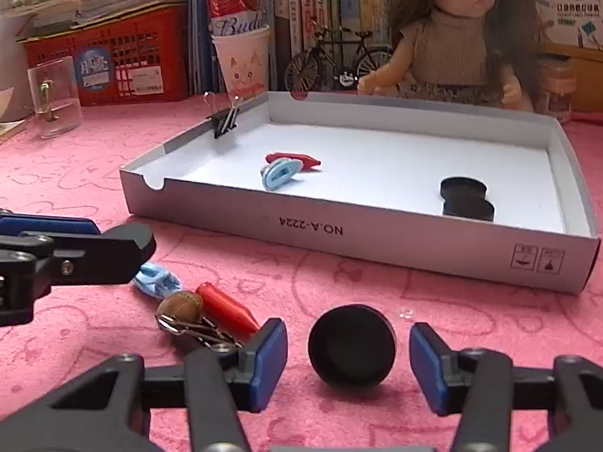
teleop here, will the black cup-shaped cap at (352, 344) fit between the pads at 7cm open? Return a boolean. true
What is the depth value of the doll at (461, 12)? 42.5cm
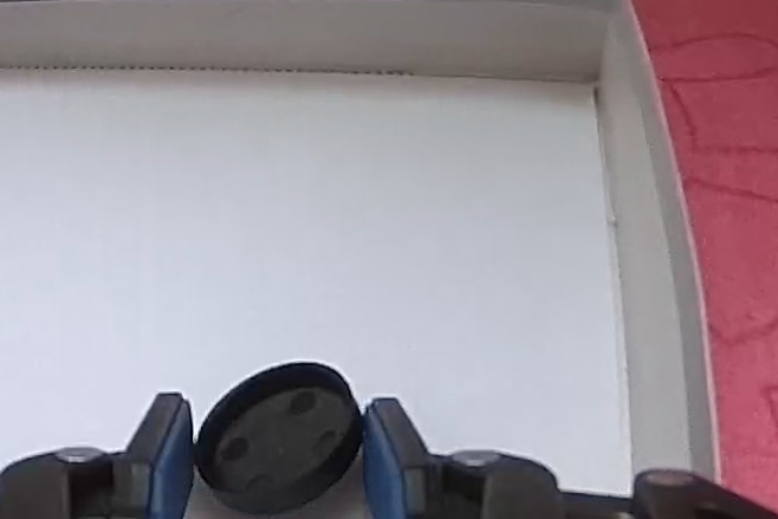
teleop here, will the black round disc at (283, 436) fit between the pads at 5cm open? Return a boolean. true
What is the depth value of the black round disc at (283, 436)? 15.8cm
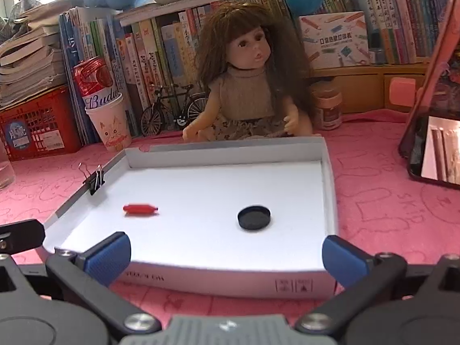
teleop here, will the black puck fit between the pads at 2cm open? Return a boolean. false
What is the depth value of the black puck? 30.3cm
